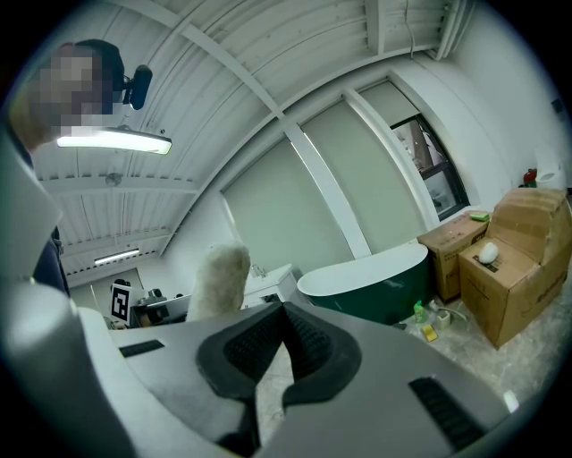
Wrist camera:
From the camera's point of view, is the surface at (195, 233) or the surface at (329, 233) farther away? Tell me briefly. That would be the surface at (195, 233).
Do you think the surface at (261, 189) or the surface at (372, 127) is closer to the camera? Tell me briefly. The surface at (372, 127), I think.
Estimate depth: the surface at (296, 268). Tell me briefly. About 6.3ft from the camera.
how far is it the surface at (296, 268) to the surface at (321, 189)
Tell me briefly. Roughly 3.7ft.
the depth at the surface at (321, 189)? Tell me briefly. 5.0ft.
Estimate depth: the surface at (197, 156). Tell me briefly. Close to 5.4ft.
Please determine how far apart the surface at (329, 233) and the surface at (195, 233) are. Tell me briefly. My estimate is 8.8ft.
